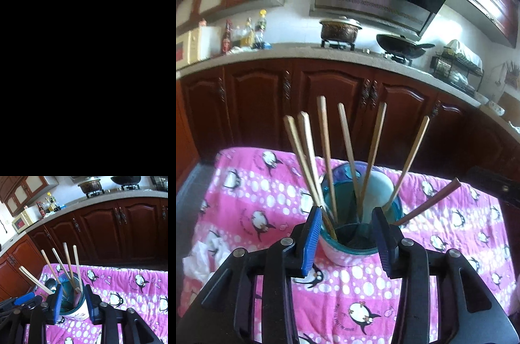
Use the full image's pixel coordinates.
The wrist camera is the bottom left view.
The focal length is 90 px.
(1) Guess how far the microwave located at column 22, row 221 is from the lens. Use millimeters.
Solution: 1153
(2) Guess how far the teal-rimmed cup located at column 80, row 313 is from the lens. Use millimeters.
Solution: 217
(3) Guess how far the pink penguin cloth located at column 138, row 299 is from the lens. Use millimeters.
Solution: 251
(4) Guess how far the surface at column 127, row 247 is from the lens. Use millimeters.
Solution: 843
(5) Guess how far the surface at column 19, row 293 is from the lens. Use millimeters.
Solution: 937
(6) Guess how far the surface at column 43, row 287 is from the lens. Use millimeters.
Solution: 236
